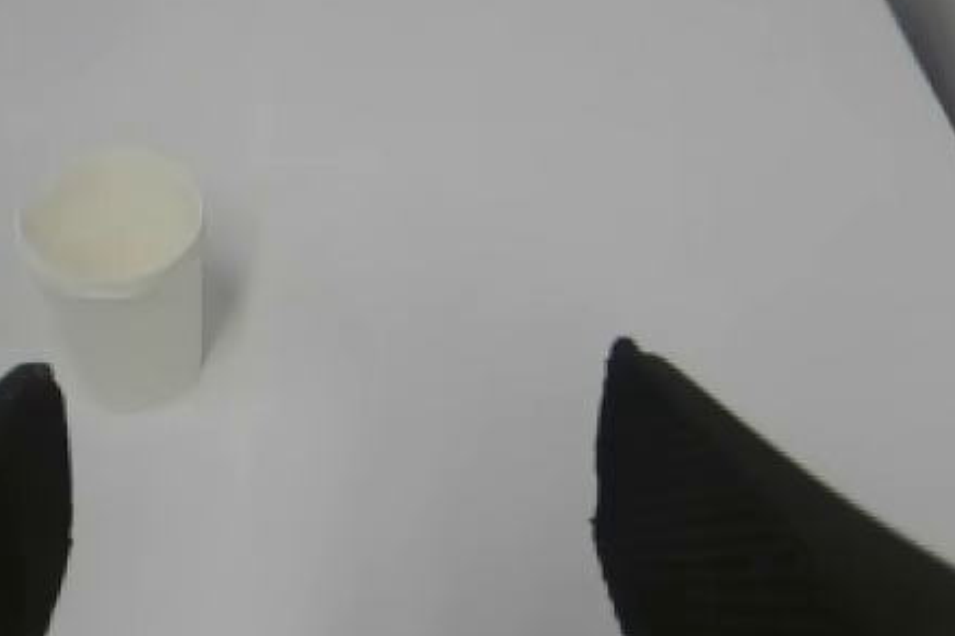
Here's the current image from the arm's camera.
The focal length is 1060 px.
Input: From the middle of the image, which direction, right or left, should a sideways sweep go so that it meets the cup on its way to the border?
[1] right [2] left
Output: 2
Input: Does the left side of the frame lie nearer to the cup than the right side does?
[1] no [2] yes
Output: 2
